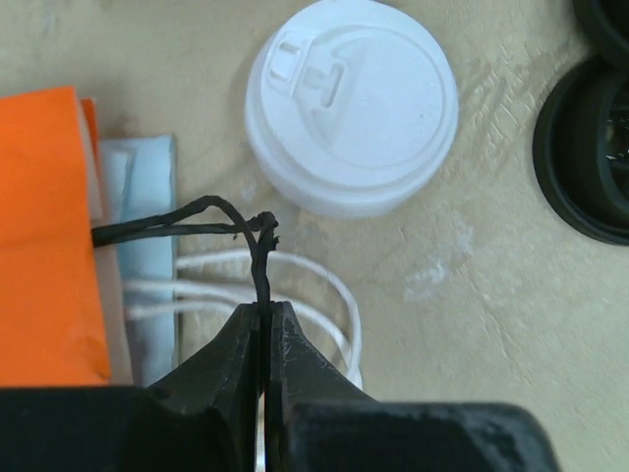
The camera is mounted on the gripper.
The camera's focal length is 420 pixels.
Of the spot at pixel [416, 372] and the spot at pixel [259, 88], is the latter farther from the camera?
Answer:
No
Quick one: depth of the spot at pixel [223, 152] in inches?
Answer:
7.7 inches
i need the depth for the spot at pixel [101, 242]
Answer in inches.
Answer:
6.9 inches
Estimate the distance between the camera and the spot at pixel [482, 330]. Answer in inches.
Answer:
7.8 inches
